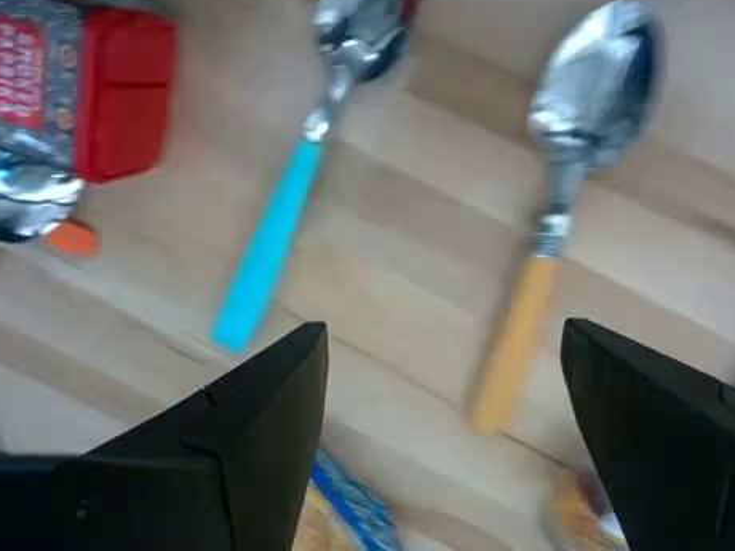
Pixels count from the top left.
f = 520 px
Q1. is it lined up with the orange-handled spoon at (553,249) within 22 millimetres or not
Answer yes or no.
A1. No.

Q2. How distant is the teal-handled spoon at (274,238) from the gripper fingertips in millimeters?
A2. 144 millimetres.

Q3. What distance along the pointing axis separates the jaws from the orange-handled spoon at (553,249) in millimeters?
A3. 109 millimetres.

